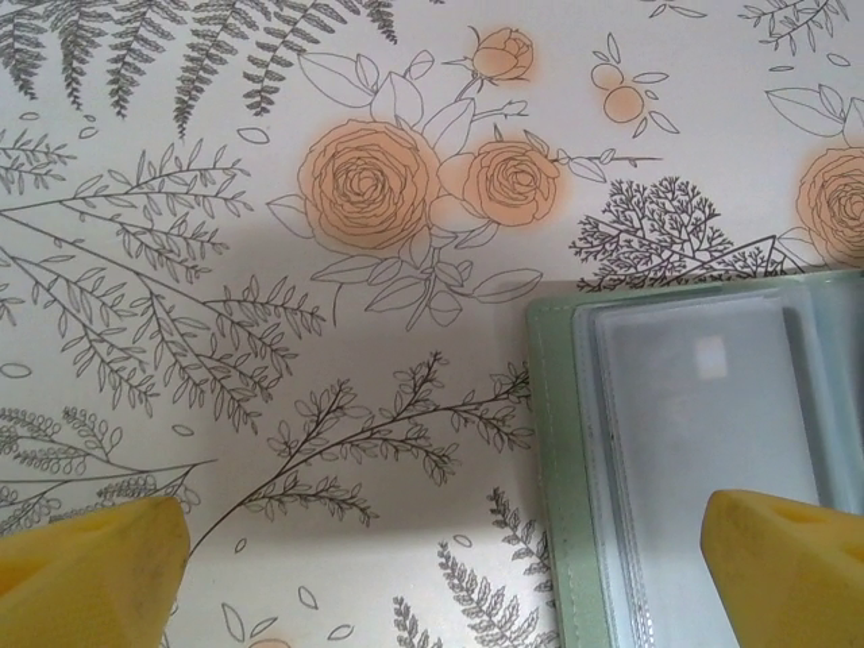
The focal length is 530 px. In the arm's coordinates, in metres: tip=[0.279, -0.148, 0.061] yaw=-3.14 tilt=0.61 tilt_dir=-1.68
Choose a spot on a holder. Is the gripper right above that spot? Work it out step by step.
Holder: at (560, 446)
Where the gripper would land: (431, 480)
Offset right in the image ≈ 0.034 m
Offset up in the image ≈ 0.009 m
Image right, in the arm's axes = (cos(yaw), sin(yaw)) = (cos(-3.14), sin(-3.14)) = (-1.000, -0.002)
Image up, in the arm's axes = (-sin(yaw), cos(yaw)) = (0.002, -1.000)
Move = offset right × image right + offset up × image up = 0.034 × (-1.000, -0.002) + 0.009 × (0.002, -1.000) = (-0.034, -0.009) m
Target = tip + move = (0.279, -0.148) + (-0.034, -0.009) = (0.245, -0.157) m
Distance to move = √((-0.034)² + (-0.009)²) = 0.035 m
Lined up (within 0.02 m)? 0.035 ≥ 0.02, so no
